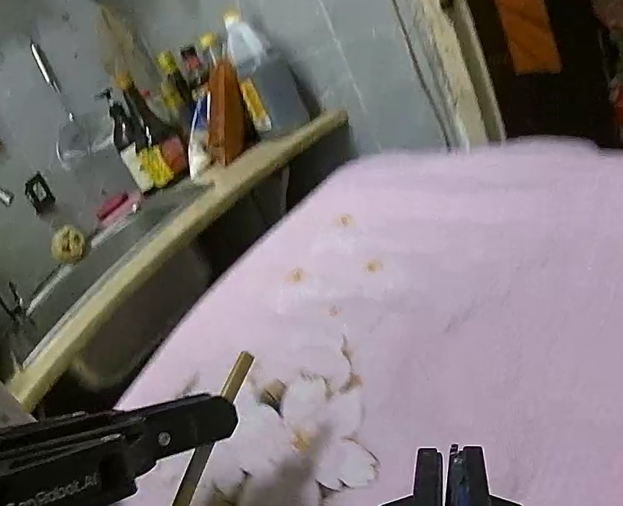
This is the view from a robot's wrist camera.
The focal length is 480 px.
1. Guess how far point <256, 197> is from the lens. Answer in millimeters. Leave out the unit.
951
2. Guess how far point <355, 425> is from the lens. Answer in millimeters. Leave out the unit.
227
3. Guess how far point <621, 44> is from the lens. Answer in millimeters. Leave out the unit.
1322
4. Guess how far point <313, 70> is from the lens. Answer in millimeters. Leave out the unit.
824
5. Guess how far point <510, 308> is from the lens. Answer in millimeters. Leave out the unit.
239
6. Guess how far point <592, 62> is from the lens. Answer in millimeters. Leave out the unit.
1145
